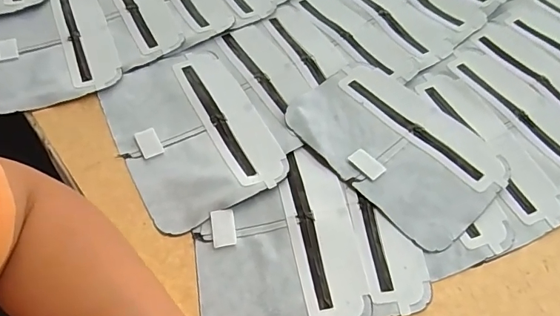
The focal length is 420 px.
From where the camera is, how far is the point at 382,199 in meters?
0.366

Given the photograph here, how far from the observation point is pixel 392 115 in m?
0.421

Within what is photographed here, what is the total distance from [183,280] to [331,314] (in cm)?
11.6

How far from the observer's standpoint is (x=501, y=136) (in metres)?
0.405

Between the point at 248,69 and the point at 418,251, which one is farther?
the point at 248,69

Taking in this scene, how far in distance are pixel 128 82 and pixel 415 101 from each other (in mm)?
295

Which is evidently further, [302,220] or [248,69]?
[248,69]

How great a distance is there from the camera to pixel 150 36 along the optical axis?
46.3 cm

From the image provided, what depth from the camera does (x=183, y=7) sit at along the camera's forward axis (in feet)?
1.623

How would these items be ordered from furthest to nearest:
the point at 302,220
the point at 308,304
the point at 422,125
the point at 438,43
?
1. the point at 438,43
2. the point at 422,125
3. the point at 302,220
4. the point at 308,304

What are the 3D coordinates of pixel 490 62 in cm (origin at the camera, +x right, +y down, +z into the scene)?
(23.2, -10.5, 46.7)

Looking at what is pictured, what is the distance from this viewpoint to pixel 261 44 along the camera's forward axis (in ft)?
1.544

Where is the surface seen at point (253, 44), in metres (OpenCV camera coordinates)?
(-0.029, -0.126, 0.472)

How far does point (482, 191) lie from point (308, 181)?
155 mm

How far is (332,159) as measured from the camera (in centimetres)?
38.3

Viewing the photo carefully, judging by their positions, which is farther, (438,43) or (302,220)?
(438,43)

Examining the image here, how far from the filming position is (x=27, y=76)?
428mm

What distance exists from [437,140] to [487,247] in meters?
0.106

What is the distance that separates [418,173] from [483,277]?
3.93 inches

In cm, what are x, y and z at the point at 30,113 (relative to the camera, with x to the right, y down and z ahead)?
(-23.8, -4.3, 40.3)

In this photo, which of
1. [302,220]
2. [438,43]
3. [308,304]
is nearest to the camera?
[308,304]

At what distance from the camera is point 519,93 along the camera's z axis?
1.449ft

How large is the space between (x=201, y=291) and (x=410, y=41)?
353mm
